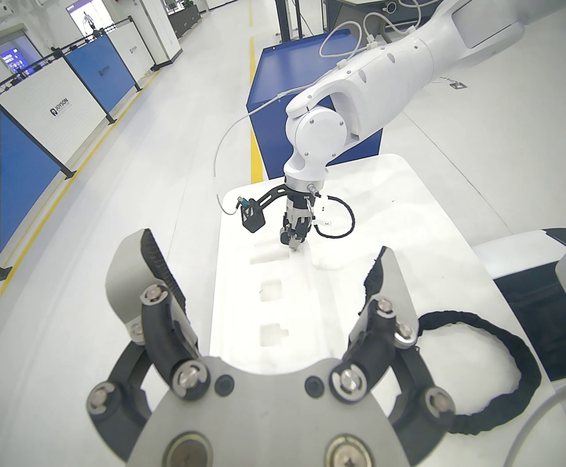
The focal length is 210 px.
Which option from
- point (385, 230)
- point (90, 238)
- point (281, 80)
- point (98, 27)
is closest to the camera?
point (385, 230)

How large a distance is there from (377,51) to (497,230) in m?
1.361

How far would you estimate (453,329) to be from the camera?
14.34 inches

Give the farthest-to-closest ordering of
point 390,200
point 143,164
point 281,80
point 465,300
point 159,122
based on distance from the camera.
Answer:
point 159,122 → point 143,164 → point 281,80 → point 390,200 → point 465,300

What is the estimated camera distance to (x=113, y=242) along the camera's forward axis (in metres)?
1.675

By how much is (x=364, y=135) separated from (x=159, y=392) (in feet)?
4.263

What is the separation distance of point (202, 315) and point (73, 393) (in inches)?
32.09

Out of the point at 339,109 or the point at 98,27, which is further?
the point at 98,27

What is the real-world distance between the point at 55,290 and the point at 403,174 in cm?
231.8

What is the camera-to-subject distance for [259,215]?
0.394 m

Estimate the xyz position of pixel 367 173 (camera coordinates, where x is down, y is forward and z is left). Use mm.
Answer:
(-197, 647, -298)

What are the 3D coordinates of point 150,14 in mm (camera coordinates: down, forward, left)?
(-4676, 4006, 2531)

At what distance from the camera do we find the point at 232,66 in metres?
3.566

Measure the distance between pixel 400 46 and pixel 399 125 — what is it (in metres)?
1.867

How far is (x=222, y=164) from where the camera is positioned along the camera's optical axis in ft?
6.423

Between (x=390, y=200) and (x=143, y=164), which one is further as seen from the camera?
(x=143, y=164)

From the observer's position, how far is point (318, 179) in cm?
35.5

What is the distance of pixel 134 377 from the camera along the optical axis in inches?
2.89

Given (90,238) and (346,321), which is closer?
(346,321)

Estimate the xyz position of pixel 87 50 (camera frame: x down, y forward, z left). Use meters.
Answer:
(-3.017, 3.043, 2.951)

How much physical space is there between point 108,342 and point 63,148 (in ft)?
9.775

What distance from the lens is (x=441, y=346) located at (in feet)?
1.161

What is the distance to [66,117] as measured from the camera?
8.833ft
